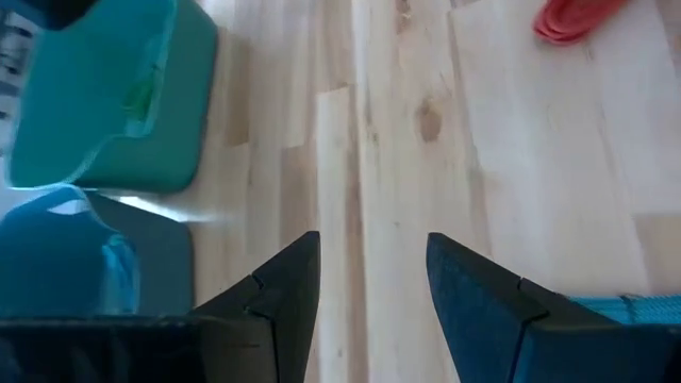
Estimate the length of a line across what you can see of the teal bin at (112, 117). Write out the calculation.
Physical size ≈ 20.7 cm
Edges: (24, 91), (209, 97)
Size in the image = √((209 - 24)² + (97 - 91)²) = 185 px
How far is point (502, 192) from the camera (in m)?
0.25
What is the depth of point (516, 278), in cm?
7.5
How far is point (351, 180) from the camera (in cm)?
31.0
